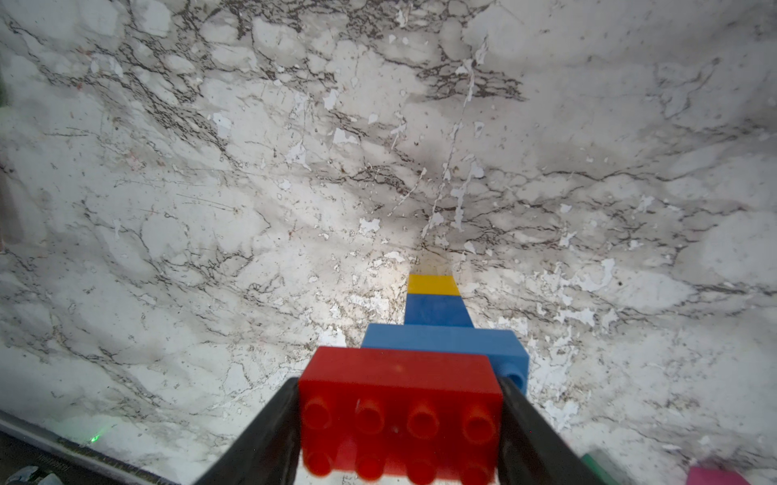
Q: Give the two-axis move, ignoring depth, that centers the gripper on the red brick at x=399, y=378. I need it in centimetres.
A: right 0.2, up 1.9
